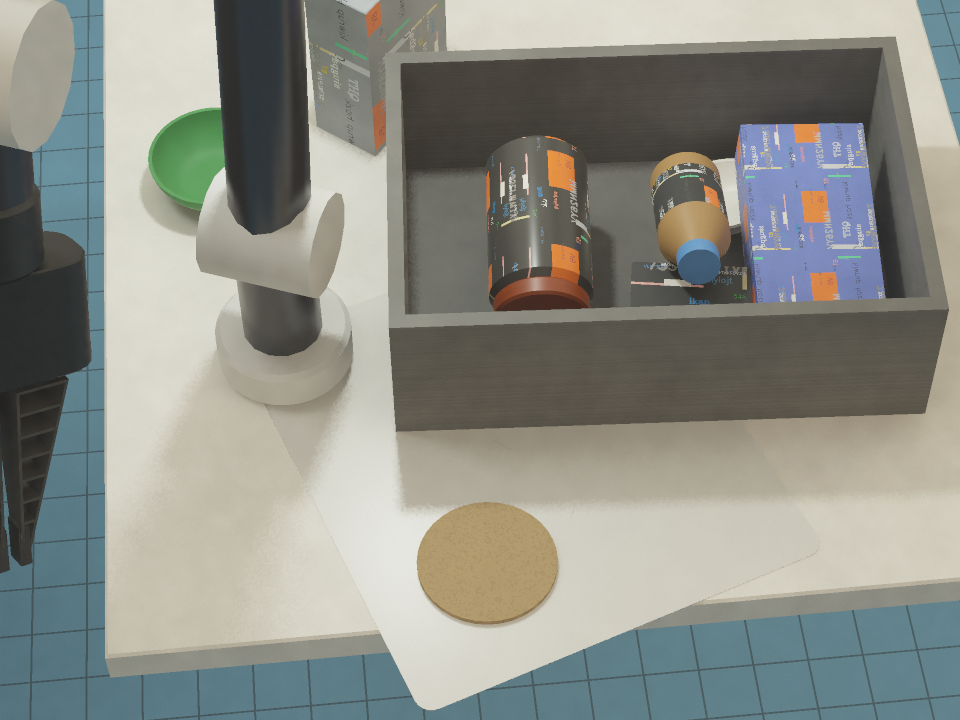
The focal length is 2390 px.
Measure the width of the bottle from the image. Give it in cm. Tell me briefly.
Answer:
5 centimeters wide.
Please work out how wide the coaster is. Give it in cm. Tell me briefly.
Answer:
10 centimeters, roughly.
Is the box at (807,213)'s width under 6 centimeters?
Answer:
no
